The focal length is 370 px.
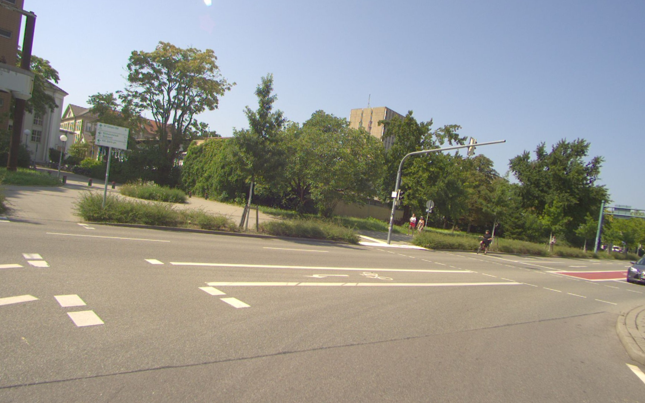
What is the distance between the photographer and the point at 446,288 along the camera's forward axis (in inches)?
372

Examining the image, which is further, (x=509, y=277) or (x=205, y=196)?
(x=205, y=196)

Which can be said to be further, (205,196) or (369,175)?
(205,196)

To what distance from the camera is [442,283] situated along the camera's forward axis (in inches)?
398

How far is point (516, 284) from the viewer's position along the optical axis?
1229 centimetres

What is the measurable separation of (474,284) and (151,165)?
40.9m

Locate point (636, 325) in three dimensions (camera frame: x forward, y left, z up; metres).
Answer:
(7.36, -6.15, -2.33)

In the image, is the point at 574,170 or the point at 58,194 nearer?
the point at 58,194

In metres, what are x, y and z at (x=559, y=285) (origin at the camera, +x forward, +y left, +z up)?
(13.72, -8.68, -2.97)

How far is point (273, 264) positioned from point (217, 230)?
6.44m

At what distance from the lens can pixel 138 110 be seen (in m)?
43.3

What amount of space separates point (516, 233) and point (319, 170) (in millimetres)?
48268

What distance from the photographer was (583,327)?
7.00 metres

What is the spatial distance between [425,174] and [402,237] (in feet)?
32.9

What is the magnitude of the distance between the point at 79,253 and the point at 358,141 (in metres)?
22.7

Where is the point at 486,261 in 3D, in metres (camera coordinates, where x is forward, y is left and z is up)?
(20.10, -8.86, -3.11)

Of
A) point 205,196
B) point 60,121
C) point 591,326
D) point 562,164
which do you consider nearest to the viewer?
point 591,326

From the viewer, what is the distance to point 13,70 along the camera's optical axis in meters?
24.2

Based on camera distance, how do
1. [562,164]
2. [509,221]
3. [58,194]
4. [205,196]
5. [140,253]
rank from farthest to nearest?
[562,164] → [509,221] → [205,196] → [58,194] → [140,253]

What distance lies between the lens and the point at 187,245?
1056 cm

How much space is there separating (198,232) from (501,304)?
35.3 feet

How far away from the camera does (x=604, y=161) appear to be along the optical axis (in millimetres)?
64033

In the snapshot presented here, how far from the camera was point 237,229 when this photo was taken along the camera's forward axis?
1578 centimetres
